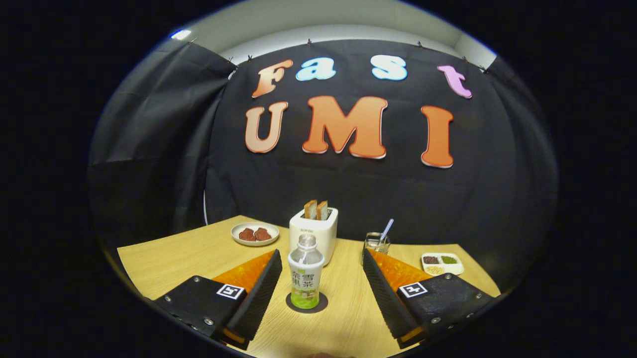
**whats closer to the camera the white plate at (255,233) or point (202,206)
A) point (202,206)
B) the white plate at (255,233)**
B)

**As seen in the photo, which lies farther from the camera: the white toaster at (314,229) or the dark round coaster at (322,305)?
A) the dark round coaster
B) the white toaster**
B)

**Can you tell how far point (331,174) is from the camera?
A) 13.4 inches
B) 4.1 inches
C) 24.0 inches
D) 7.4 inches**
C)

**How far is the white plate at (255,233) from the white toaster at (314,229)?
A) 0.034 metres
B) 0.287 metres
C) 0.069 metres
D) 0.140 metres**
B)

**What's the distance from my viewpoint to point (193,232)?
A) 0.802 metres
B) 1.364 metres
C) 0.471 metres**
C)

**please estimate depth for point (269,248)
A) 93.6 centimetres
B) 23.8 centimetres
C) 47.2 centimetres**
C)

